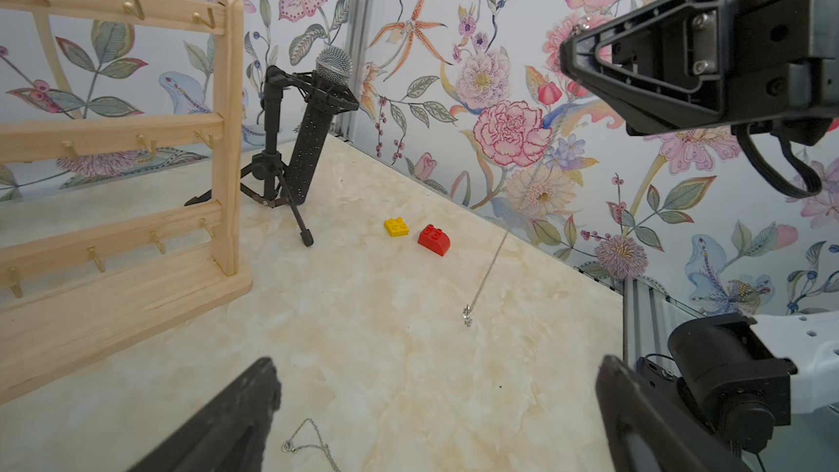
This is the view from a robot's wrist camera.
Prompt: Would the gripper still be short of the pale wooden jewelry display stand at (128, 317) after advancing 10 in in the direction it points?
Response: No

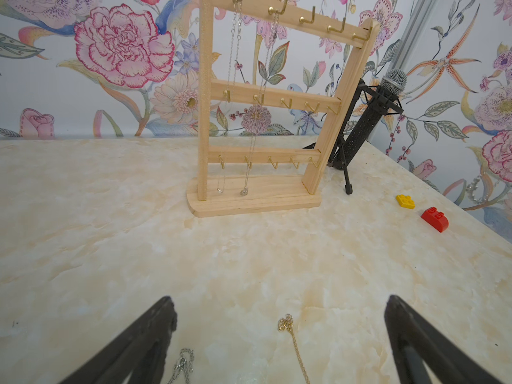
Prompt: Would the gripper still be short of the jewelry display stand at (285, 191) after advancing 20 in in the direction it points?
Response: No

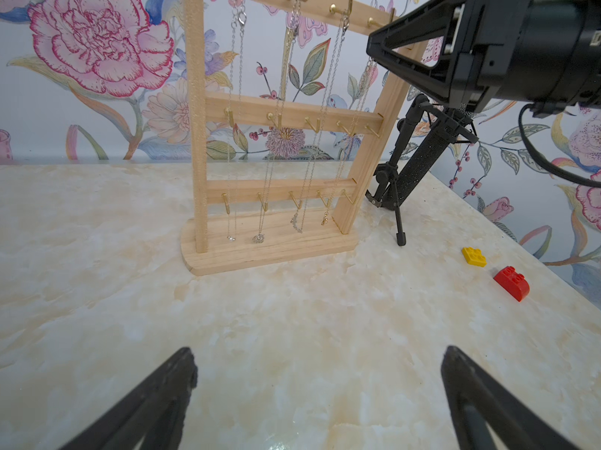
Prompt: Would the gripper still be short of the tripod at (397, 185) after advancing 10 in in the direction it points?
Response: Yes

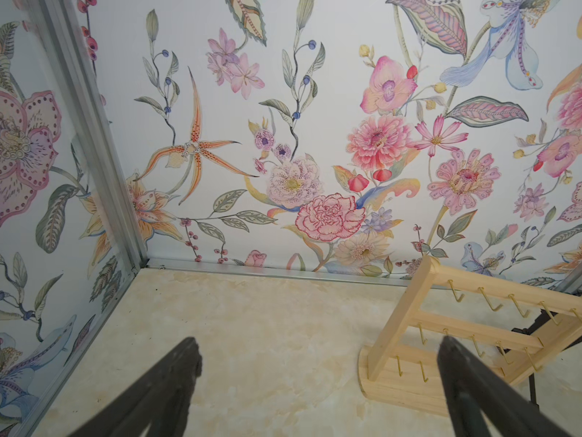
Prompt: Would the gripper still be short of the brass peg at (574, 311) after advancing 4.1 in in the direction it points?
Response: Yes

